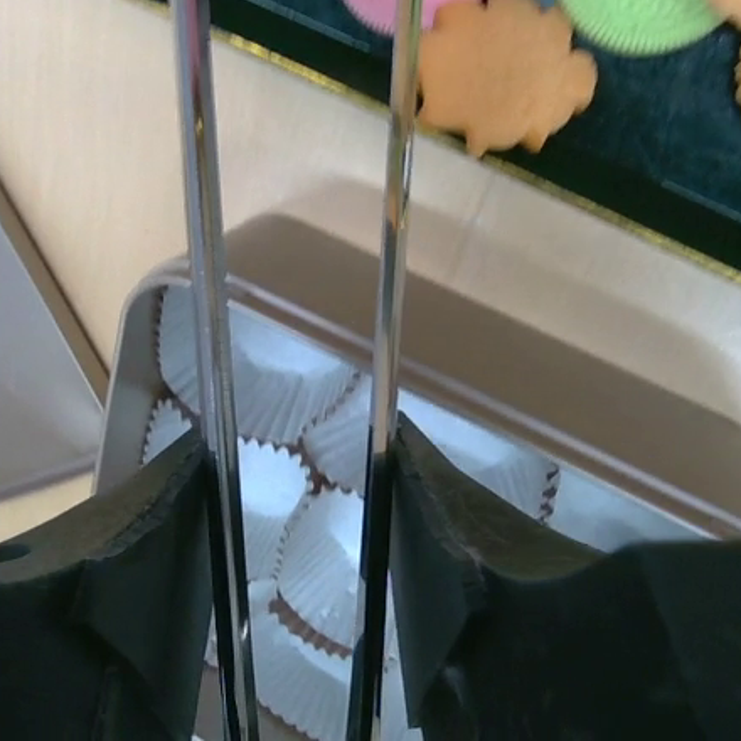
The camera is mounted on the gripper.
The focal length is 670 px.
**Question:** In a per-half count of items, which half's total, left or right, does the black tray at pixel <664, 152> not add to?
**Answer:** left

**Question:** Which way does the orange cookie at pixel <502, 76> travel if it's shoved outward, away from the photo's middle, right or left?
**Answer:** right

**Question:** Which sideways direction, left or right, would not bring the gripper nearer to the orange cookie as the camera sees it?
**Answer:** left

